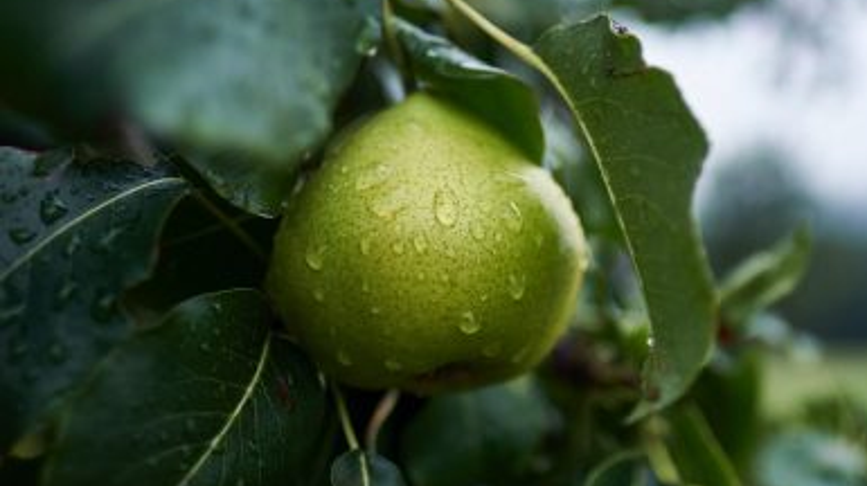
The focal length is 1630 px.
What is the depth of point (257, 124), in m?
0.26
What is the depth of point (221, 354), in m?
0.32
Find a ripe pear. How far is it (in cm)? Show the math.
Location: (426, 255)
Edges: (271, 266), (584, 241)
Size in the image = √((584 - 271)² + (266 - 241)²) = 314 px
Actual size ≈ 6.3 cm
Depth = focal length × actual size / size in the image = 1630 × 6.3 / 314 = 32.7 cm
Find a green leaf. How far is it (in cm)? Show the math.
Location: (645, 187)
Edges: (600, 16), (694, 376)
Size in the image = √((694 - 600)² + (376 - 16)²) = 372 px
Actual size ≈ 7.3 cm
Depth = focal length × actual size / size in the image = 1630 × 7.3 / 372 = 32.0 cm
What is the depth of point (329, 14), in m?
0.28
